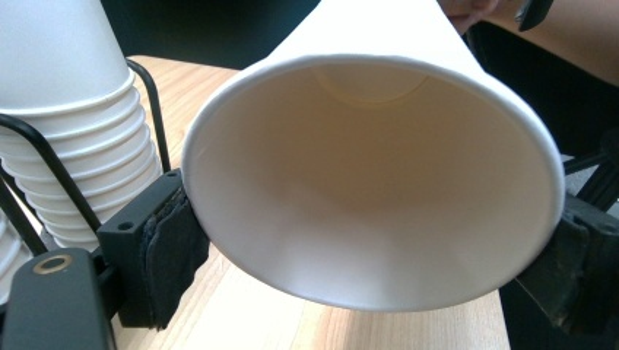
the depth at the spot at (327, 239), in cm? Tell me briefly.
From where the picture was taken, the spot at (327, 239) is about 10.3 cm away.

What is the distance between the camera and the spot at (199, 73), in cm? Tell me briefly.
The spot at (199, 73) is at a depth of 54.3 cm.

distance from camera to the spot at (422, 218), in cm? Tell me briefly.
Measured from the camera, the spot at (422, 218) is 9.8 cm away.

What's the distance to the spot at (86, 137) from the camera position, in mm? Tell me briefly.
Looking through the camera, the spot at (86, 137) is about 184 mm away.

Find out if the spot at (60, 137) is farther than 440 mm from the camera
nope

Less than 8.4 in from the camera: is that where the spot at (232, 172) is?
yep

